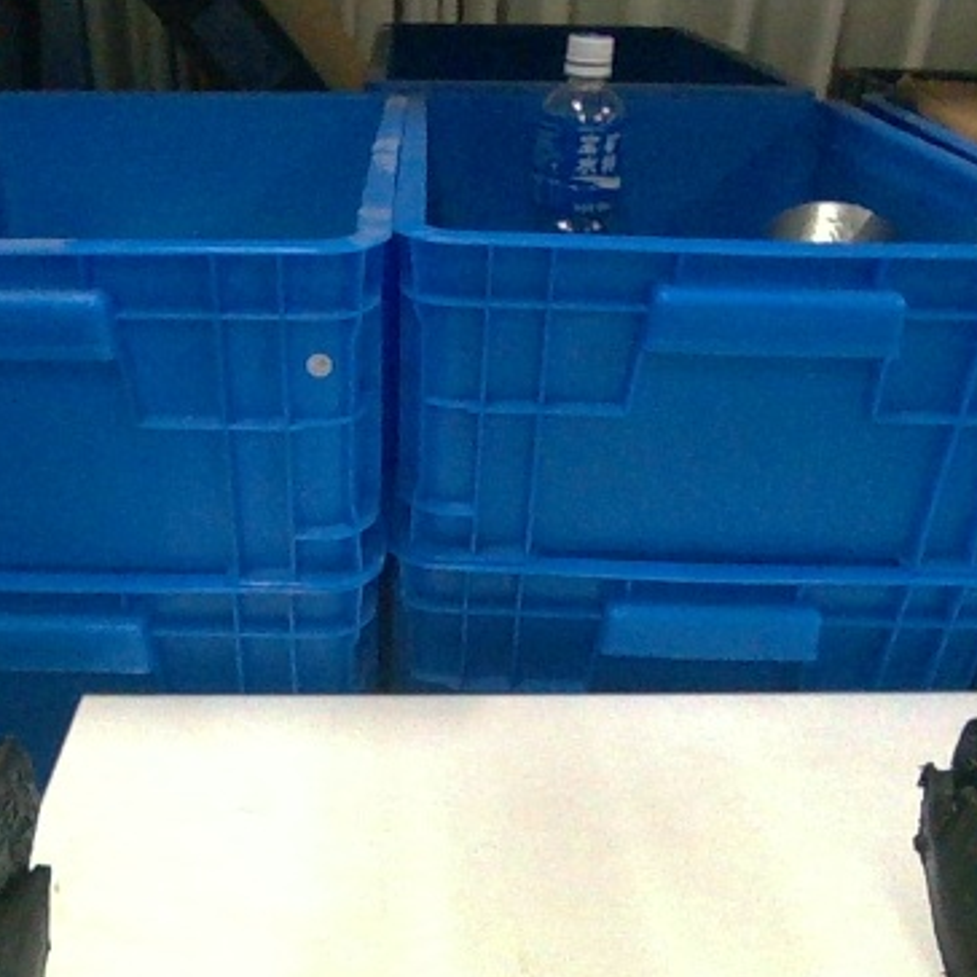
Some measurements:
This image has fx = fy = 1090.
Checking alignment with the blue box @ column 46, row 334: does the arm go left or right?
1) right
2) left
2
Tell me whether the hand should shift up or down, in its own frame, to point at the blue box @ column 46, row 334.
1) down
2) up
1
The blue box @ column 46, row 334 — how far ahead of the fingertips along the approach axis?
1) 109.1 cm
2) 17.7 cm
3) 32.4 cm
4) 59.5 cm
3
